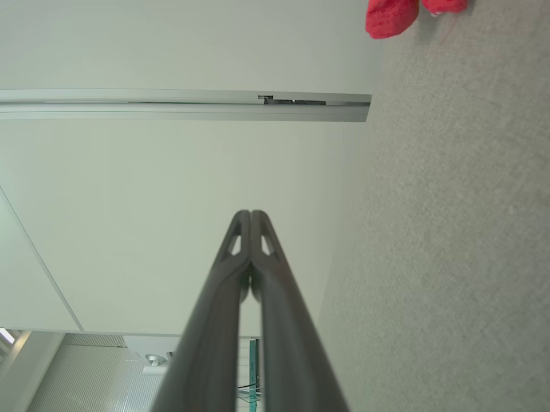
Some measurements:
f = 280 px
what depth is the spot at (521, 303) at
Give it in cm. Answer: ~15.1 cm
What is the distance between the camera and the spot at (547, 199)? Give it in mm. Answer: ~138 mm
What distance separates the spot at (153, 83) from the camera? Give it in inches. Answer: ~23.9 in
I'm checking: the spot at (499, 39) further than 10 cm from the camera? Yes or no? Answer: Yes
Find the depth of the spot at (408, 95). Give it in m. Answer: ~0.263 m
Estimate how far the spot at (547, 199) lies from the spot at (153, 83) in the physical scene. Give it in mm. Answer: ~677 mm
